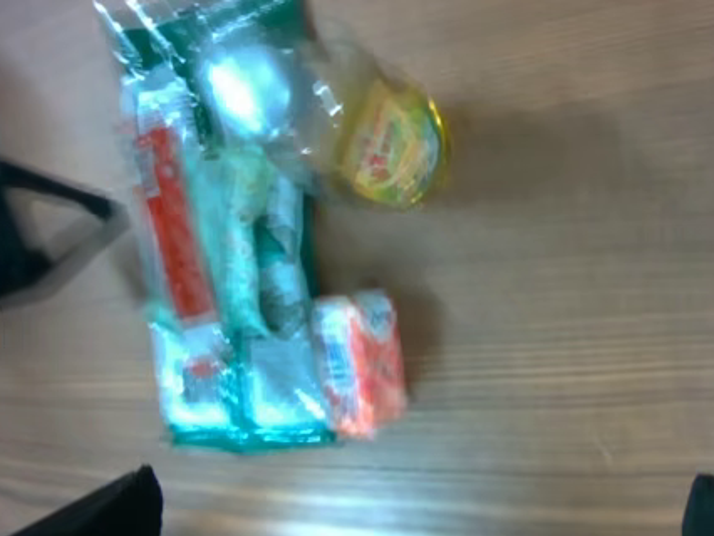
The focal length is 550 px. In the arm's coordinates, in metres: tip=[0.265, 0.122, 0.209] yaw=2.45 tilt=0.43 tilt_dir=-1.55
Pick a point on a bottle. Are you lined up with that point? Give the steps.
Bottle: at (305, 99)
Spot straight below the gripper: (538, 322)
Gap right in the picture: about -0.065 m
Gap up in the picture: about 0.091 m
Picture right, in the arm's axes = (cos(yaw), sin(yaw)) = (cos(2.45), sin(2.45)) = (-0.770, 0.638)
Picture up, in the arm's axes = (-sin(yaw), cos(yaw)) = (-0.638, -0.770)
Move = gap right * picture right + gap up * picture up = -0.065 * (-0.770, 0.638) + 0.091 * (-0.638, -0.770) = (-0.008, -0.112) m
Target = tip + move = (0.265, 0.122) + (-0.008, -0.112) = (0.257, 0.010) m
Distance to move = sqrt((-0.008)^2 + (-0.112)^2) = 0.112 m
Lined up (within 0.02 m)? 0.112 >= 0.02, so no
